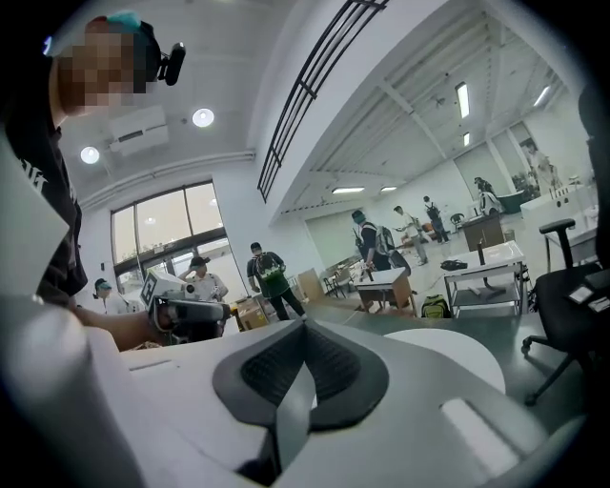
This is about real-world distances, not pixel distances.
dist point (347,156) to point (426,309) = 284 cm
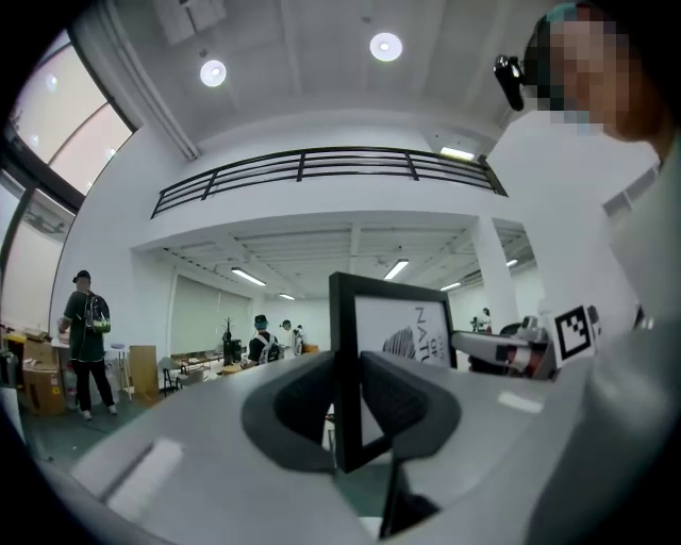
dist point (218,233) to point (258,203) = 68 cm
